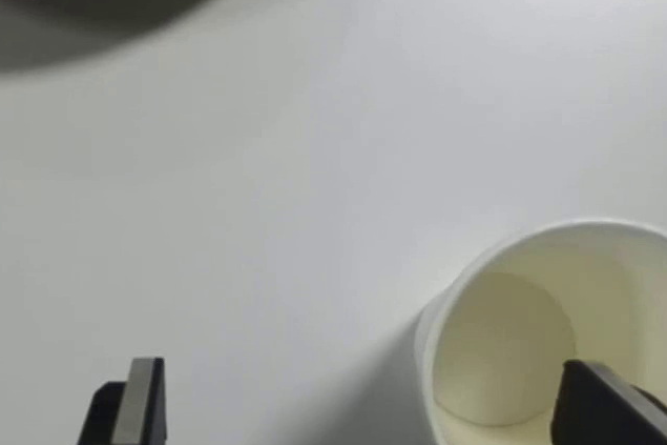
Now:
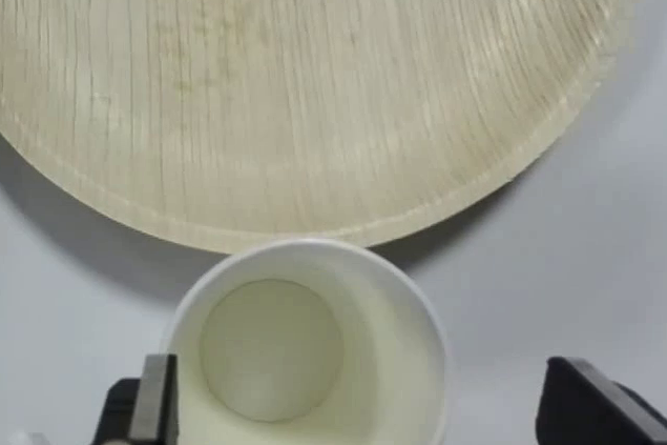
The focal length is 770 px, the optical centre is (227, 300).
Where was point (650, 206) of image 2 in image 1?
[298, 74]
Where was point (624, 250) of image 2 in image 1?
[257, 109]
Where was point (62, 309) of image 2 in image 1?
out of view
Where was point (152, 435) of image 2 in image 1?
on the gripper
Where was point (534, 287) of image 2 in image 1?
[158, 113]
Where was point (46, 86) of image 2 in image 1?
out of view
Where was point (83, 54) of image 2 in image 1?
out of view
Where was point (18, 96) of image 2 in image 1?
out of view
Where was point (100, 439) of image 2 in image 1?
on the gripper
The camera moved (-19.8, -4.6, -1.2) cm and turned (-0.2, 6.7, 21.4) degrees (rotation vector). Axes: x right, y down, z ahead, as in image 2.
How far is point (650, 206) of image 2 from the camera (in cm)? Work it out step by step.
In image 1: (298, 74)
Lens distortion: small
Without the rotation = (298, 74) rotated by (0.2, -6.7, -21.4) degrees = (122, 77)
Disparity in x = 122 - 650 = -528 px
Pixels from centre = 122 - 227 = -105 px
Depth = (focal length * move right - pixels from centre * move ahead) / disparity = (770 * (-19.8) - (-105) * (-1.2)) / (-528) = (-15246 - 126) / (-528) = -15372 / (-528) = 29.1 cm
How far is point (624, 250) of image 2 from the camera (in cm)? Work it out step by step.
In image 1: (257, 109)
Lens distortion: small
Without the rotation = (257, 109) rotated by (0.2, -6.7, -21.4) degrees = (96, 124)
Disparity in x = 96 - 624 = -528 px
Pixels from centre = 96 - 227 = -131 px
Depth = (focal length * move right - pixels from centre * move ahead) / disparity = (770 * (-19.8) - (-131) * (-1.2)) / (-528) = (-15246 - 157.2) / (-528) = -15403.2 / (-528) = 29.2 cm
